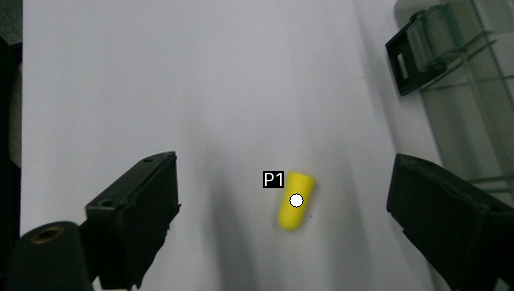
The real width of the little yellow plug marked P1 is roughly 1.1 cm.
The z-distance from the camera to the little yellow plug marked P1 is 10.9 cm.
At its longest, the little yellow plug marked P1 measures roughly 2.4 cm.
